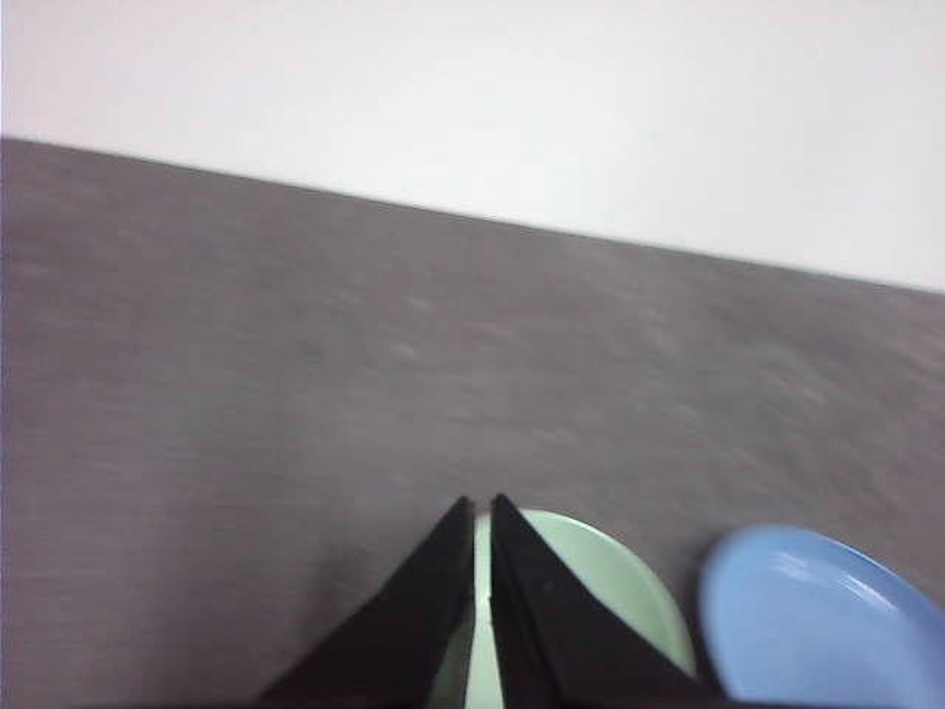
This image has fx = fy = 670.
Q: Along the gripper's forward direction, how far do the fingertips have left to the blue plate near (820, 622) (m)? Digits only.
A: 0.254
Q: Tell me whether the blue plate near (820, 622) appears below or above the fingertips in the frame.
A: below
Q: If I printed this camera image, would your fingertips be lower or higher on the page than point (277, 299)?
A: lower
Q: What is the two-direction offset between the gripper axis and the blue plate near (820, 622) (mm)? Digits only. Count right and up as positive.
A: +224, -254
